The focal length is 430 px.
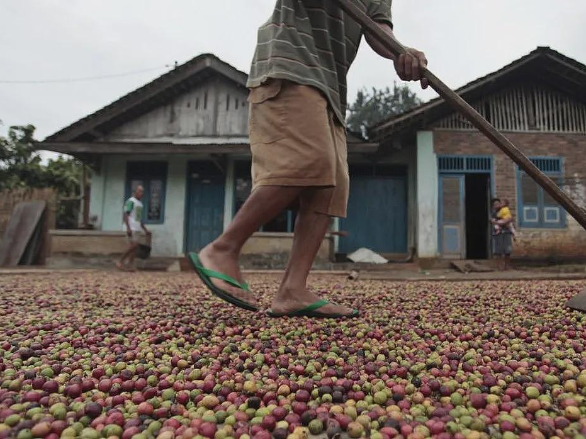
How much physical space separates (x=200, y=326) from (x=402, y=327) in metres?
0.87

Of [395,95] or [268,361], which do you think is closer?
[268,361]

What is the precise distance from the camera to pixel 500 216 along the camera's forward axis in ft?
26.8

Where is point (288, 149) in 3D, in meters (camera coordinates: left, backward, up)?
(0.02, -1.78, 0.29)

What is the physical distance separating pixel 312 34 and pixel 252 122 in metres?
0.50

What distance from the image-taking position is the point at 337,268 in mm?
8156

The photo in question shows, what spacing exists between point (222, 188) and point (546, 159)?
706 cm

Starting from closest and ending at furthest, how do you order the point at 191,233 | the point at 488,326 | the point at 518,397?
the point at 518,397, the point at 488,326, the point at 191,233

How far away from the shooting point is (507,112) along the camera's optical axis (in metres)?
9.22

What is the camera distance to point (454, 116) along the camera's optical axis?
9.25 meters

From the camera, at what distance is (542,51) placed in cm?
865

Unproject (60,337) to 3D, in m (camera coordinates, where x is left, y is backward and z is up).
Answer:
(0.89, -1.66, -0.45)

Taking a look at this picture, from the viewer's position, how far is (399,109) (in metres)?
32.6

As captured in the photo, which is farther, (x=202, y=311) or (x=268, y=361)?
(x=202, y=311)

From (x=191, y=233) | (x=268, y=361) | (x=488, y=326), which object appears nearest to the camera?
(x=268, y=361)

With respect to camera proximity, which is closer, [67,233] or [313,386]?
[313,386]

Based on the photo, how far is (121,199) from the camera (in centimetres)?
1008

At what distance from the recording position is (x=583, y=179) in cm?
847

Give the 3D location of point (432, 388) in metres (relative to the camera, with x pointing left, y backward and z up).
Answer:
(-0.37, -1.16, -0.45)

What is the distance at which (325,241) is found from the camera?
8203 millimetres

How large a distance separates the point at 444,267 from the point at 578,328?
7318 millimetres

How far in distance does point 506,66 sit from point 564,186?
2635 millimetres

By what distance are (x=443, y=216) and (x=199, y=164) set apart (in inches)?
221
